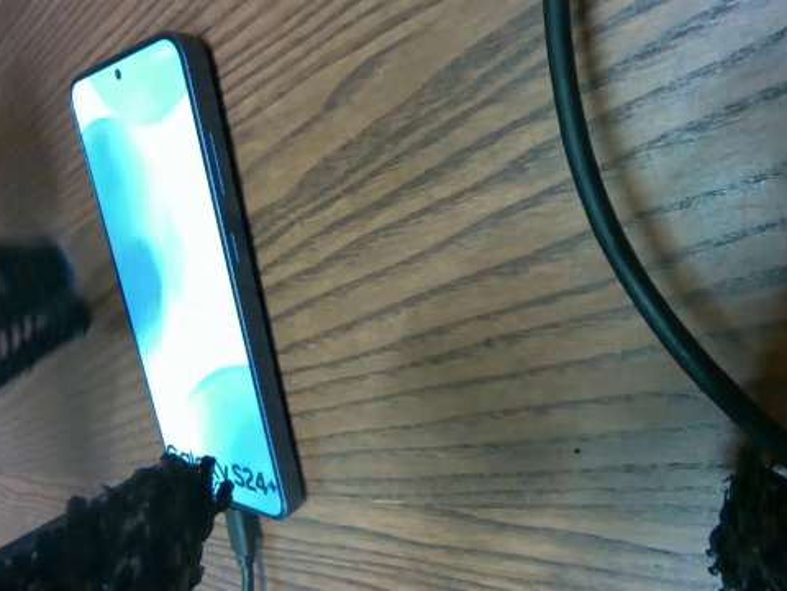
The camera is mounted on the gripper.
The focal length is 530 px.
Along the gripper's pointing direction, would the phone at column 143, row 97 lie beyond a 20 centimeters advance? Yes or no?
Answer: no
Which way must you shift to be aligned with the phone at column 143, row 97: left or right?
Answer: left
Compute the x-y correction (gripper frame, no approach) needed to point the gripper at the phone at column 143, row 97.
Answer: 10.5 centimeters to the left and 5.8 centimeters up
